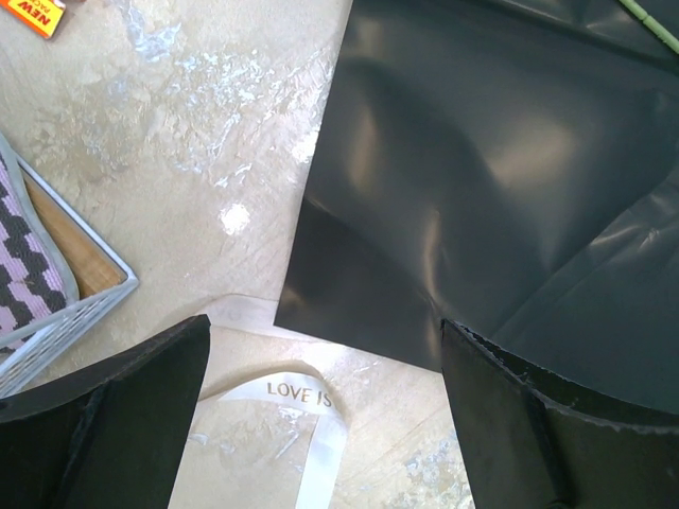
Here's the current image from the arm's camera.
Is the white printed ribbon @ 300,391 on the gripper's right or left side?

left

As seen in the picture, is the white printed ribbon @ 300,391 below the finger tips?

yes

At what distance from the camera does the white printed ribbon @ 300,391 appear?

approx. 11.3 in

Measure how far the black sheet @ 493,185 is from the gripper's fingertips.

approx. 7.8 in

